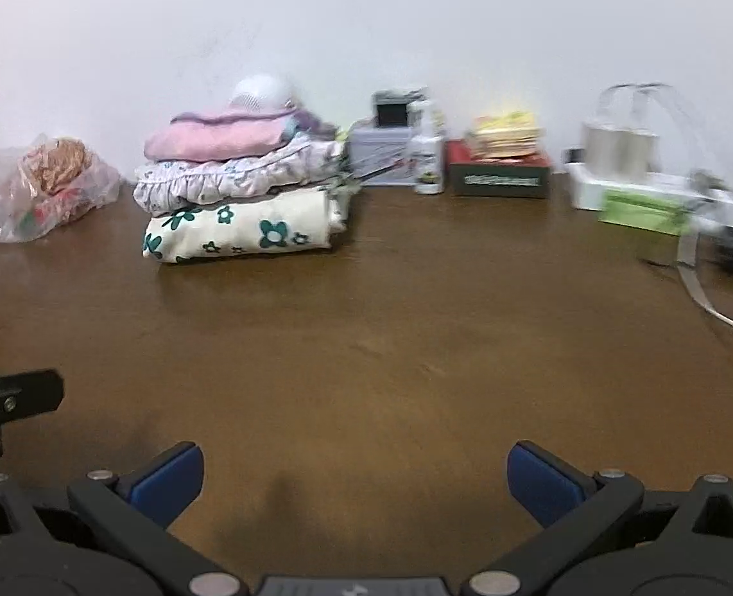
For this image, is the worktop located at (422, 358) less than 0.65 m away from the camera?
Yes
For this image, is the small boxes located at (502, 175) less than 0.2 m away from the camera?
No
For this image, is the surface at (507, 122) less than 0.23 m away from the camera?
No
